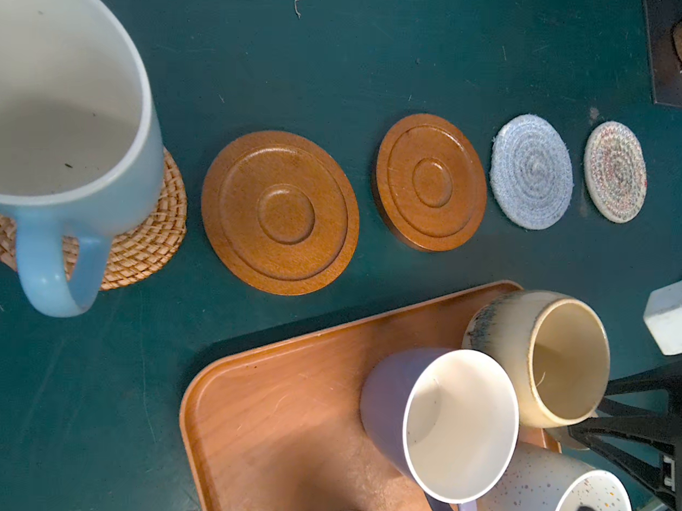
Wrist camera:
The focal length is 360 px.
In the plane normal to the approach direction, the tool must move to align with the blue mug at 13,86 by 161 millimeters left and 93 millimeters up.
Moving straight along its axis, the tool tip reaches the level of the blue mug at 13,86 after 116 millimeters.
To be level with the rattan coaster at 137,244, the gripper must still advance 151 millimeters.
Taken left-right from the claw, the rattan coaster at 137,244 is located 155 millimeters left.
